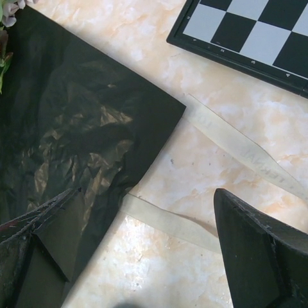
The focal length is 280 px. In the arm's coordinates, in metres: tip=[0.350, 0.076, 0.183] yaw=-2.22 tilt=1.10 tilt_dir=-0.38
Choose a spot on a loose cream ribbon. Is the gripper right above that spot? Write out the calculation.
Loose cream ribbon: at (248, 151)
Where the gripper would land: (221, 198)
Gap right in the picture ≈ 0.030 m
Gap up in the picture ≈ 0.049 m
Picture right, in the arm's axes = (cos(yaw), sin(yaw)) = (cos(-2.22), sin(-2.22)) = (-0.605, -0.797)
Picture up, in the arm's axes = (-sin(yaw), cos(yaw)) = (0.797, -0.605)
Move = gap right × picture right + gap up × picture up = 0.030 × (-0.605, -0.797) + 0.049 × (0.797, -0.605) = (0.021, -0.054) m
Target = tip + move = (0.350, 0.076) + (0.021, -0.054) = (0.371, 0.022) m
Length of the move = √(0.021² + (-0.054)²) = 0.058 m
Lined up (within 0.02 m)? 0.058 ≥ 0.02, so no
